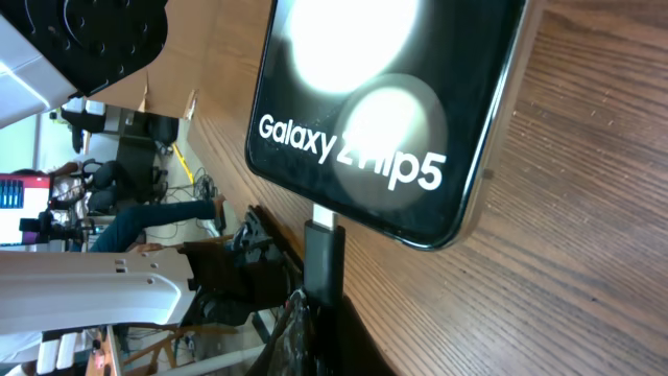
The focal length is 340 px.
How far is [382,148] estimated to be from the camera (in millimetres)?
70

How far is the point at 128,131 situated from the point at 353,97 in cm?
383.4

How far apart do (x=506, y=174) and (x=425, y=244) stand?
0.835 ft

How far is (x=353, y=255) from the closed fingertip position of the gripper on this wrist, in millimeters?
316

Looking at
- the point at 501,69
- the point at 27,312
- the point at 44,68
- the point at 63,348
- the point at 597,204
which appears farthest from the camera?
the point at 63,348

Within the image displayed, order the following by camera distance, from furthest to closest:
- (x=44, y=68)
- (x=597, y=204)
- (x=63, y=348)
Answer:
(x=63, y=348) > (x=597, y=204) > (x=44, y=68)

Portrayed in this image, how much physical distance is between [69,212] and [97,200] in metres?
0.249

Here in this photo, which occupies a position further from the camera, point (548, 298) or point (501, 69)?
point (548, 298)

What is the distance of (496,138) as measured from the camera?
0.192 ft

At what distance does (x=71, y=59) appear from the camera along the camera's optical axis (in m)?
0.170

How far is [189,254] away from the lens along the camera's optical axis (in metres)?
0.367

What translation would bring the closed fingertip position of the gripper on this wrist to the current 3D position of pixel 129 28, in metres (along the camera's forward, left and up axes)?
(0.079, 0.104, 0.116)

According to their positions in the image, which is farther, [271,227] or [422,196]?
[271,227]

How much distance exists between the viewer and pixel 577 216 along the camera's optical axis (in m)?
0.244

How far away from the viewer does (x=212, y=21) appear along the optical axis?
78.2 centimetres

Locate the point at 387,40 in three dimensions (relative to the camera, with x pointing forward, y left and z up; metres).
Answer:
(0.070, -0.012, 0.030)

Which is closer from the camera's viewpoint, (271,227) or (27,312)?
(27,312)

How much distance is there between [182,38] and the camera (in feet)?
2.522

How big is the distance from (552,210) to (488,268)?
7.0 centimetres

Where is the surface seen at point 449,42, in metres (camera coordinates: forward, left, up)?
(0.061, -0.022, 0.026)

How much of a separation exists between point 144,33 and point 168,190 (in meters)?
3.481

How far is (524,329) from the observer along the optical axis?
0.265 meters

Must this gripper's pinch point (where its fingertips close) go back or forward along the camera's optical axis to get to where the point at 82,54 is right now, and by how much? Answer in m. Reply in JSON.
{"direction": "forward", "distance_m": 0.077}

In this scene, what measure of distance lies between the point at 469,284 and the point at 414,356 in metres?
0.098

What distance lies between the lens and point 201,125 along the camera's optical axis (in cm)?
78.6

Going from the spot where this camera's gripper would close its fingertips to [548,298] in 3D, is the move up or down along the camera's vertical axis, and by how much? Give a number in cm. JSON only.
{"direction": "down", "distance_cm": 4.9}

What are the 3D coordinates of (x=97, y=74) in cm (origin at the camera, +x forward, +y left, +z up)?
(18.0, 12.5, 6.0)
